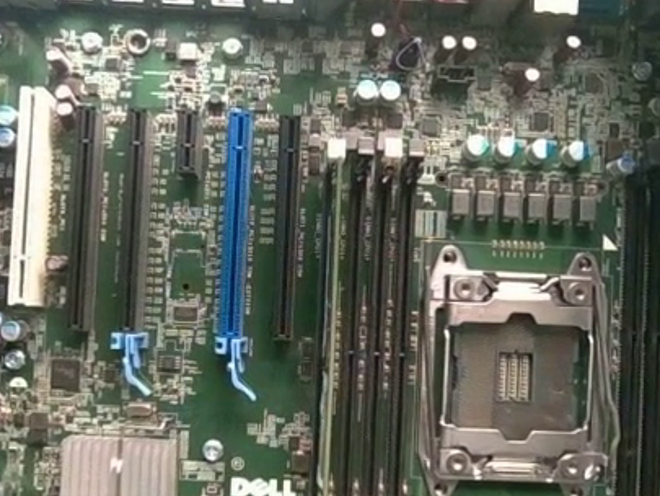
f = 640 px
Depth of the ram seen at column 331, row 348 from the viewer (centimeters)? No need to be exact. Around 26 cm
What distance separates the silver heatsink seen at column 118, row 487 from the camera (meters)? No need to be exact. Around 0.24 m
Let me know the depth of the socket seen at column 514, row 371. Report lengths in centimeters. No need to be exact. Around 26 cm
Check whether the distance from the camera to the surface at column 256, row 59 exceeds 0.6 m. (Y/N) N
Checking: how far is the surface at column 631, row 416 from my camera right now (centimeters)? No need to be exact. Around 26 cm
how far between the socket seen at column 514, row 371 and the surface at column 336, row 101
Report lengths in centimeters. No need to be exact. Around 13 cm
